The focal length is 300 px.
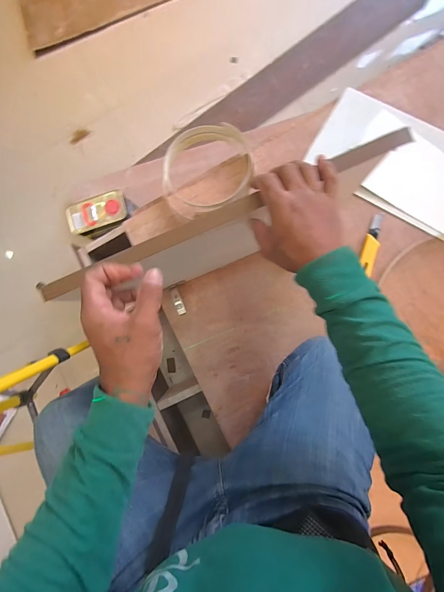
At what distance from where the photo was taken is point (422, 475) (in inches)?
10.82

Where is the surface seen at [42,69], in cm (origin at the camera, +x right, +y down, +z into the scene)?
(-71.5, -90.1, 119.9)

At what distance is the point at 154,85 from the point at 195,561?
4.559 ft

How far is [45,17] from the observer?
1.133 m

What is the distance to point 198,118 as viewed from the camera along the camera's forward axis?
3.400 ft

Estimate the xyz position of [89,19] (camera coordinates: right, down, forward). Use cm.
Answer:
(-50.5, -105.1, 114.5)

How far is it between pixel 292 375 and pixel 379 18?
1251 millimetres

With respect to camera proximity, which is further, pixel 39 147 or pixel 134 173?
pixel 39 147

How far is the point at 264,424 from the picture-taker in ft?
1.678

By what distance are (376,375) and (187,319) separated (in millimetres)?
478

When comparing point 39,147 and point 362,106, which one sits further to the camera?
point 39,147

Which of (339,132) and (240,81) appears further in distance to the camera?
(240,81)

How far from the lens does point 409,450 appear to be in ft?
0.932

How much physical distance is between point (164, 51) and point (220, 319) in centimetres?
109.1

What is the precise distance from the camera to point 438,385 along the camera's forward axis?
287 millimetres

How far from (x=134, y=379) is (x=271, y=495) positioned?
0.285m

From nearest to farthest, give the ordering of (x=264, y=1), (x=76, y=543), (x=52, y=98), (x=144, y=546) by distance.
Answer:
(x=76, y=543), (x=144, y=546), (x=264, y=1), (x=52, y=98)

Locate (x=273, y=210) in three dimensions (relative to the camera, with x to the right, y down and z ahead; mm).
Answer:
(60, -100, 352)

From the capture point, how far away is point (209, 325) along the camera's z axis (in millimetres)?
718

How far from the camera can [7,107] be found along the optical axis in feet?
4.048

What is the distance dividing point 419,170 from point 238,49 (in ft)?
2.575

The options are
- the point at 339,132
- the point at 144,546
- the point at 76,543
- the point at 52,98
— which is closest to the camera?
the point at 76,543

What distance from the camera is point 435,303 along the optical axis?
668 millimetres
